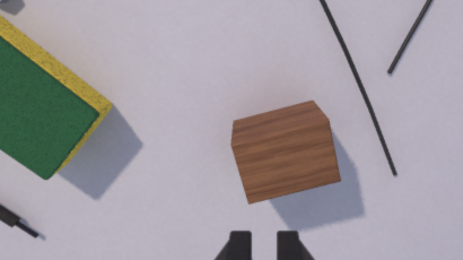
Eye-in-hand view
how far up or down should you move the gripper, in its own frame, to line up on the sponge at column 10, row 91? Measure in centimetres.
3.0 cm up
What's the lateral misalignment of the sponge at column 10, row 91 relative to the jaws? Measure in centimetres.
15.1 cm left
Is the plug positioned to the left or right of the gripper in this frame?
left
Along the gripper's pointing direction, how far is the fingertip plane from the sponge at column 10, row 91? Measure in centimetres.
roughly 12.5 cm
How far forward until the jaws are level with the plug? Measure in centimetres.
roughly 15.0 cm
In this wrist-cam shot, is the block at column 285, row 152 on the left or the right side of the fingers?
right
